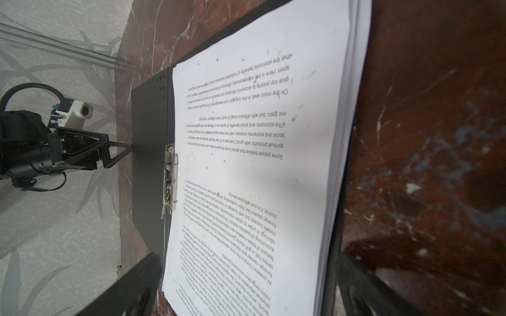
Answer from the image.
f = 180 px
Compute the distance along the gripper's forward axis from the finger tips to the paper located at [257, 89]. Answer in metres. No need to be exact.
0.08 metres

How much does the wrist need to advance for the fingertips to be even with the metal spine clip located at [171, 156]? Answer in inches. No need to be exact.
7 inches

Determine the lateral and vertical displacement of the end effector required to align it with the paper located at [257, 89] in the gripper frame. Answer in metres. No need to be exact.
right: 0.01 metres, up: 0.07 metres

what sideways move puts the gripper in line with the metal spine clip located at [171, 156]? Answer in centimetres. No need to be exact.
left: 10 centimetres

